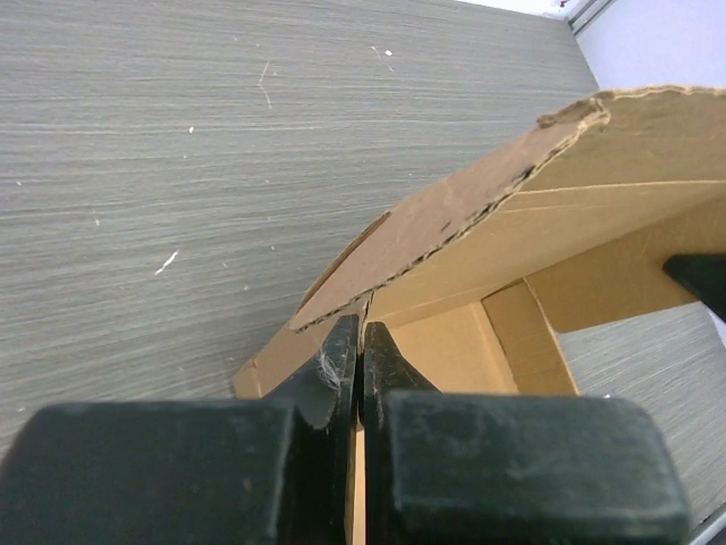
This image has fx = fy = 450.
- What is the distance between the camera and the spot at (15, 397), in cm? Round it.
- It's 27 centimetres away.
- Which is the closer of the two, the spot at (458, 56) or the spot at (228, 175)?
- The spot at (228, 175), by the look of it.
- Is the spot at (199, 284) nearer to the point the photo was taken from than the spot at (277, 196)?
- Yes.
